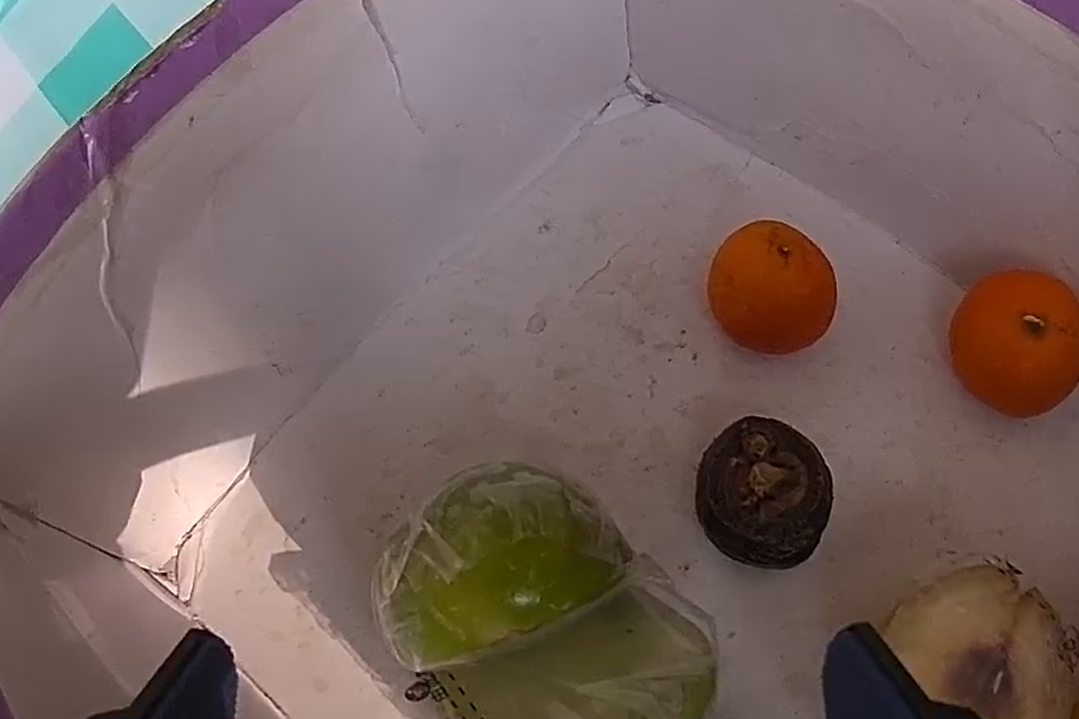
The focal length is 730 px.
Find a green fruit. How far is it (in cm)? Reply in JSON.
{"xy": [511, 550], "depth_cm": 14.3}
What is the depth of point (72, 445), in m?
0.152
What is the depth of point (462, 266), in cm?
23.0
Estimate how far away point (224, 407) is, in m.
0.194
